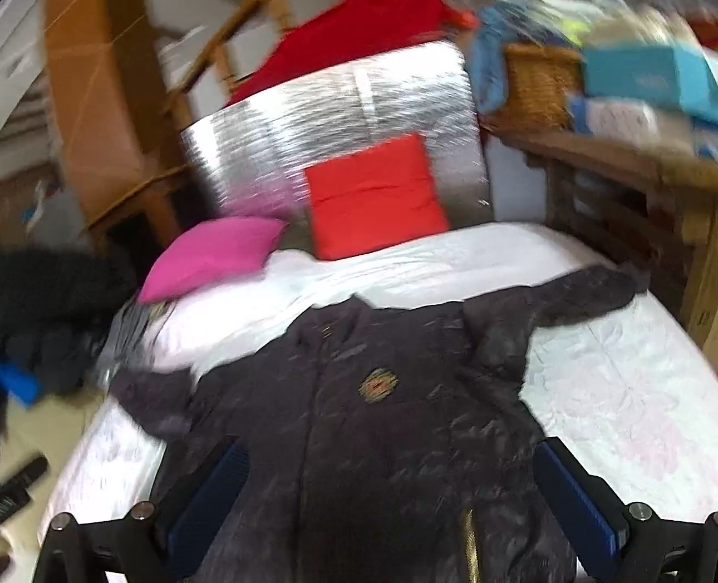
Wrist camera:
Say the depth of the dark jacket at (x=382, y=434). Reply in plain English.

Depth: 35.0 cm.

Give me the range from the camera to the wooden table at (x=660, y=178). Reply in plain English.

I'd say 31.0 cm.

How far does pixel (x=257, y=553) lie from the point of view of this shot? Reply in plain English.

I'd say 26.0 cm.

